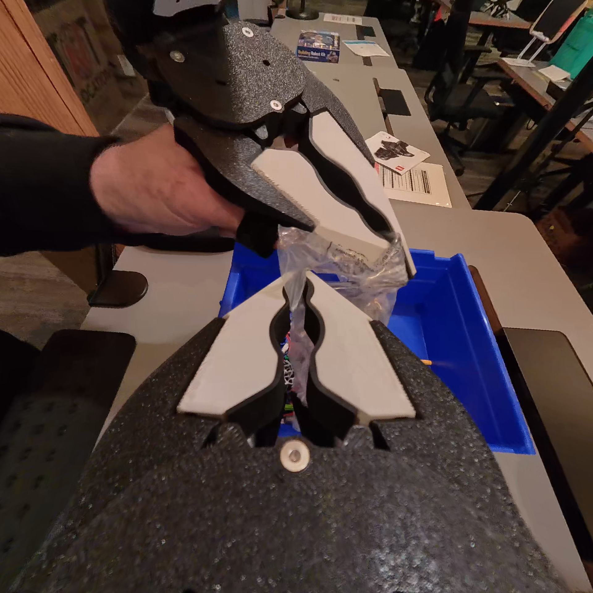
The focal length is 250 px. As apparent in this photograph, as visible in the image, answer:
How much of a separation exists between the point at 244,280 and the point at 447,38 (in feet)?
8.856

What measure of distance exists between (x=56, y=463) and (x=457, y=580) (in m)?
0.351

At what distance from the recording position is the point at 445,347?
310 mm

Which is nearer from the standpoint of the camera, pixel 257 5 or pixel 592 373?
pixel 592 373

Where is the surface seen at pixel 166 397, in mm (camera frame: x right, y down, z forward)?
(-35, 27, 66)

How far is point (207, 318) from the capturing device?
1.164 feet

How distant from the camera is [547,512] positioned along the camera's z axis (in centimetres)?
26.0

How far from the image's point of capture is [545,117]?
59.8 centimetres

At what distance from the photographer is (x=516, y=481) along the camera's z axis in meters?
0.273

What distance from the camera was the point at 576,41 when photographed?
1793 mm

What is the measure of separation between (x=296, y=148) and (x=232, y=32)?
0.057m

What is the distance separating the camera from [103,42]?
2244 millimetres

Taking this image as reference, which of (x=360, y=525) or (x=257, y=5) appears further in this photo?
(x=257, y=5)

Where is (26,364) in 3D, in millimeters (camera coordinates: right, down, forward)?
(-329, 82, 303)

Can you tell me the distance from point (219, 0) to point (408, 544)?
19.6 cm

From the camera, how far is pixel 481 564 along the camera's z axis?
3.9 centimetres

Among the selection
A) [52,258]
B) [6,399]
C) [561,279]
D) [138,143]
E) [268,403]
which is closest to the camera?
[268,403]

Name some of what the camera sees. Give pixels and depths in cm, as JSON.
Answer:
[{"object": "bin", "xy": [462, 349], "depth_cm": 28.2}]
